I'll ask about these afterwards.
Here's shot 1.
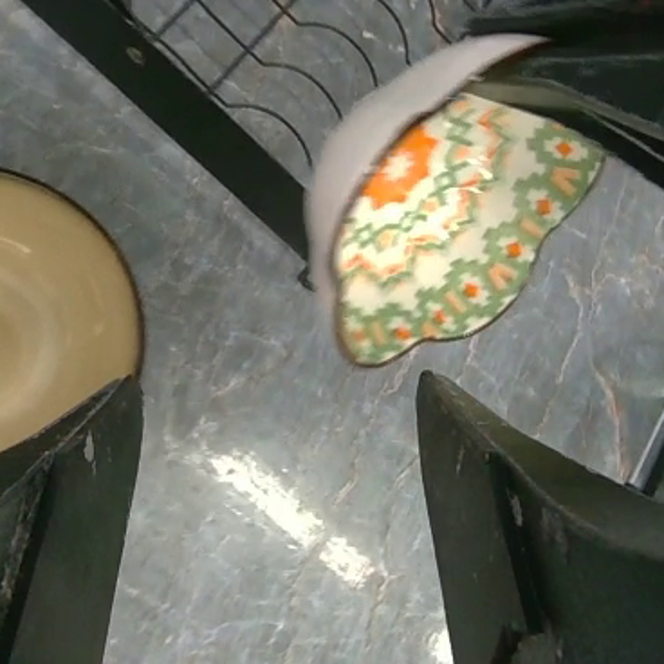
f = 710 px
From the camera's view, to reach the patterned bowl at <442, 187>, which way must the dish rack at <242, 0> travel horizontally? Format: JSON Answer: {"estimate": "right"}
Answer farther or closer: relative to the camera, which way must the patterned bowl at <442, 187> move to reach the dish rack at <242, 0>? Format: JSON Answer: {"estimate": "farther"}
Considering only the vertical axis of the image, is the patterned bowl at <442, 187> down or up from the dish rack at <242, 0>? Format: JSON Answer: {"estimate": "down"}
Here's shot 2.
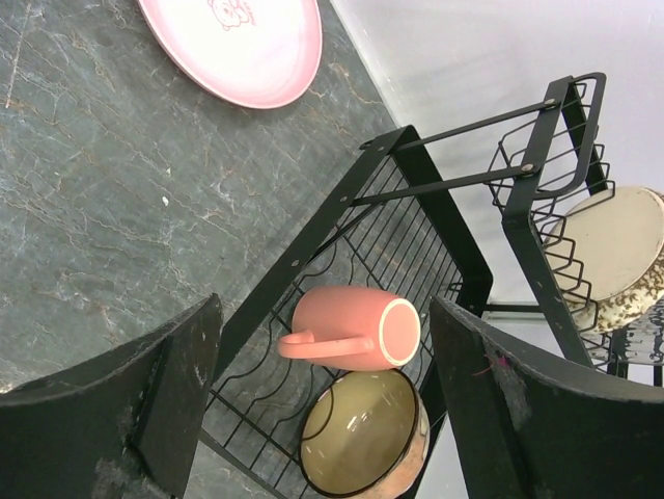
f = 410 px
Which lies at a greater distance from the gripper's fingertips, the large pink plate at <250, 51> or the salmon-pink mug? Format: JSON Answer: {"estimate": "large pink plate"}
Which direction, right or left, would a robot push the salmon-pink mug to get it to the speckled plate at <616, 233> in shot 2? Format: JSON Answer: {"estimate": "right"}
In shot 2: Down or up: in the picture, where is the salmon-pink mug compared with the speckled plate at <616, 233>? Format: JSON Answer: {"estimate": "down"}
